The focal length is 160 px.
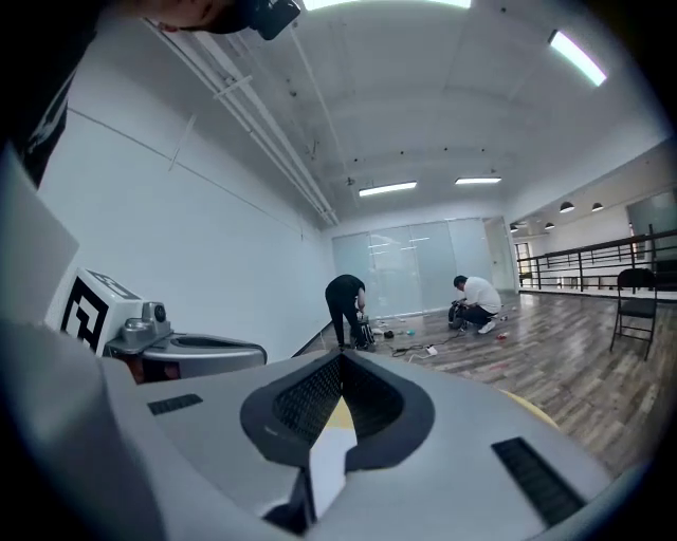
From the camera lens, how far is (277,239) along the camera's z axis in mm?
2233

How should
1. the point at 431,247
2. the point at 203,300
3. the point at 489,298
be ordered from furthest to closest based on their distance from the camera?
the point at 431,247 → the point at 489,298 → the point at 203,300

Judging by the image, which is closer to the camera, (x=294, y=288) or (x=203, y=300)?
(x=203, y=300)

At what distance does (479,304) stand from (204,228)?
3365 millimetres

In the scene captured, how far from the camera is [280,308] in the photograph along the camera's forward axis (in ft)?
6.90

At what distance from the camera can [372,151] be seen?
9.459ft

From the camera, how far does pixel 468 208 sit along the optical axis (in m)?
3.59

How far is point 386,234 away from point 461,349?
3087 millimetres

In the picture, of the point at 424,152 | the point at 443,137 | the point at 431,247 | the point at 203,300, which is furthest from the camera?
the point at 431,247

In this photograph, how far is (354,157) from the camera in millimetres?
3036

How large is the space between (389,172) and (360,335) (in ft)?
11.81

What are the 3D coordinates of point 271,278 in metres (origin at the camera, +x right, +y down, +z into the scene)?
(-0.903, 0.094, 1.991)

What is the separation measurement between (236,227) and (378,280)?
3.32m

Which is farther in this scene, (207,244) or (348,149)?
(348,149)

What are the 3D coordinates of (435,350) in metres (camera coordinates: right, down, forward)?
(1.259, 1.053, 1.824)

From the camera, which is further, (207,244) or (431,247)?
(431,247)

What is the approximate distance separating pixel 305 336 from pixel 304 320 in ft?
0.91

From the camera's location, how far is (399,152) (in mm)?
2923

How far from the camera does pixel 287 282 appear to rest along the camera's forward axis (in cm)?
234.4

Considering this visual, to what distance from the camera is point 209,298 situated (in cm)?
112.1

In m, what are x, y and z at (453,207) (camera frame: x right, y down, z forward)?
(3.075, -1.742, 3.677)

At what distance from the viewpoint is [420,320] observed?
3.26 m

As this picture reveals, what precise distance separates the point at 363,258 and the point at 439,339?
2580mm
